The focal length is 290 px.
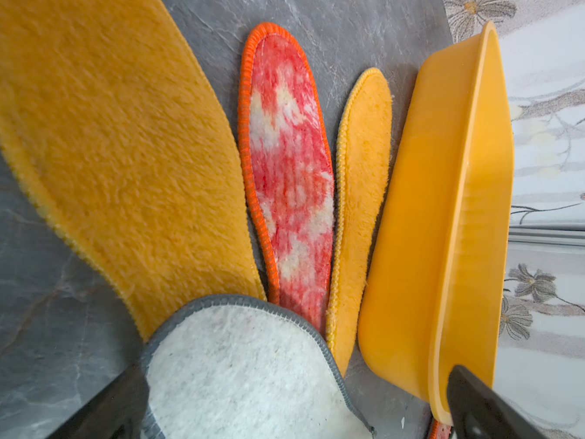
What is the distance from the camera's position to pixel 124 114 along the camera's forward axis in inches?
4.27

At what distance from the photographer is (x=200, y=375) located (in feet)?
0.395

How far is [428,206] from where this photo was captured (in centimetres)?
22.6

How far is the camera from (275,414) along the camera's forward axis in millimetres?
151

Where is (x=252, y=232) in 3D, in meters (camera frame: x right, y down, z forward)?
(-0.021, 0.007, 0.163)

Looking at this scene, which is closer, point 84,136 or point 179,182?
point 84,136

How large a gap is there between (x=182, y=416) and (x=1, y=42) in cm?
12.9

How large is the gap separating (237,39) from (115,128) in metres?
0.080

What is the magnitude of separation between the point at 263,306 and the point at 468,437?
8.9cm

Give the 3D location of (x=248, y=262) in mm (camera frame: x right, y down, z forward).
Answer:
(-22, 20, 147)

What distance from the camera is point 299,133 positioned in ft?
0.579

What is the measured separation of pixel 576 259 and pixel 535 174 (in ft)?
0.838

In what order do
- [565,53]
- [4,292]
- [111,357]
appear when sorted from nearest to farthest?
[4,292], [111,357], [565,53]

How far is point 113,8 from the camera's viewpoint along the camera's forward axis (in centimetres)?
10.5

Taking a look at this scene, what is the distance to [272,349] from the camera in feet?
0.481

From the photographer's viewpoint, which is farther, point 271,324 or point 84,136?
point 271,324

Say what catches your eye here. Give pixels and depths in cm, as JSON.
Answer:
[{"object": "orange-yellow insole", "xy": [361, 193], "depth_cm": 22.8}]

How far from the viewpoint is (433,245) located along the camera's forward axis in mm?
209
